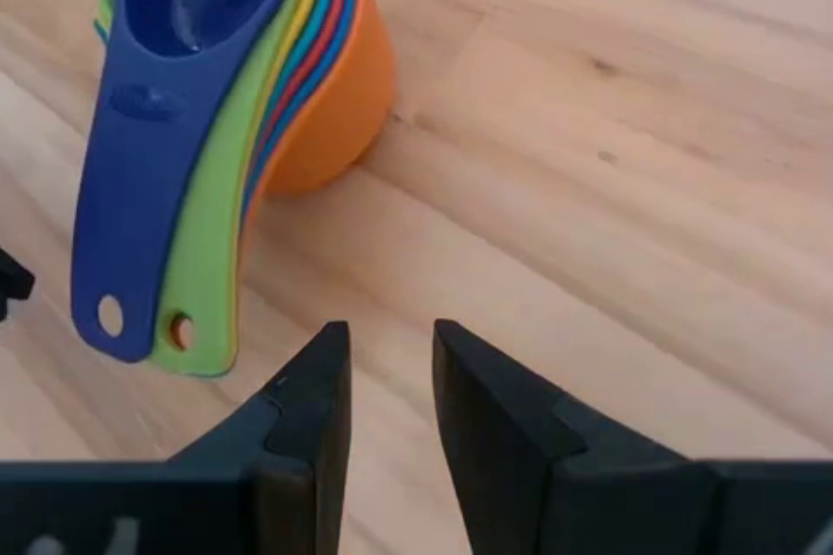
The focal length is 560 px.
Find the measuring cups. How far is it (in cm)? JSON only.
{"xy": [247, 70], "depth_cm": 13.8}
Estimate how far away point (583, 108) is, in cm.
17.7
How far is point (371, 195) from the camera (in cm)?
19.5
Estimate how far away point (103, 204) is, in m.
0.146
